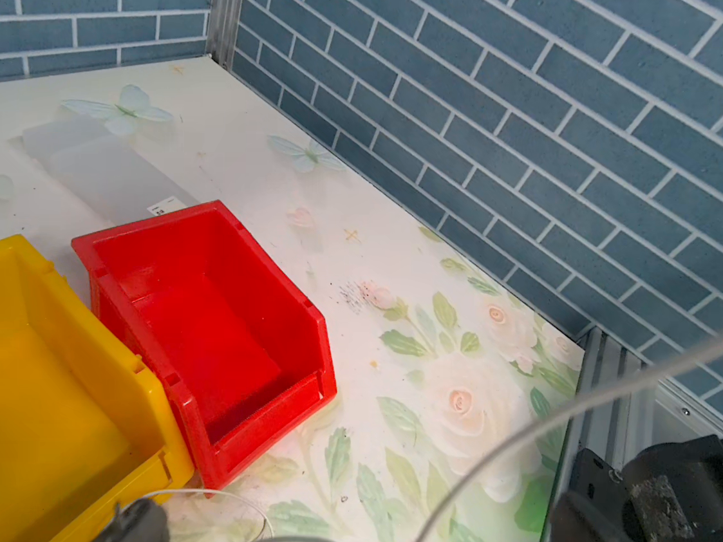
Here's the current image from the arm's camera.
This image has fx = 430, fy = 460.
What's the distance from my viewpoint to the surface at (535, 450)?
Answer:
43 cm
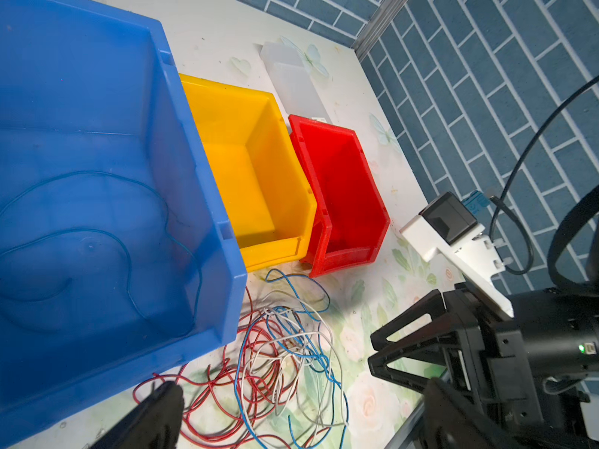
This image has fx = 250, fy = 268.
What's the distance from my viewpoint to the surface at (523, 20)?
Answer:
47 cm
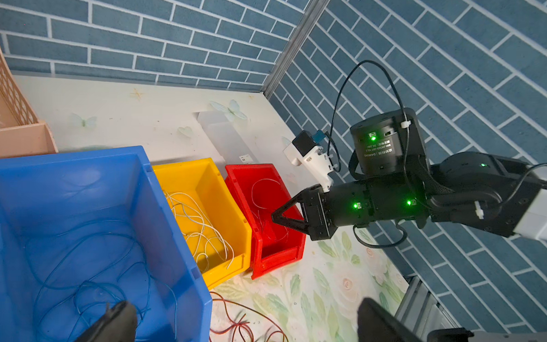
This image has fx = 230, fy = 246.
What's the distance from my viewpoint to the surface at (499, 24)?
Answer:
50 cm
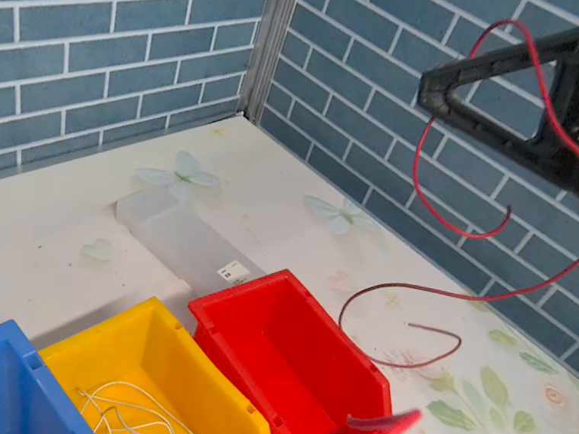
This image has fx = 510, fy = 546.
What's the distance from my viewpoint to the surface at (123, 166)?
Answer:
66 cm
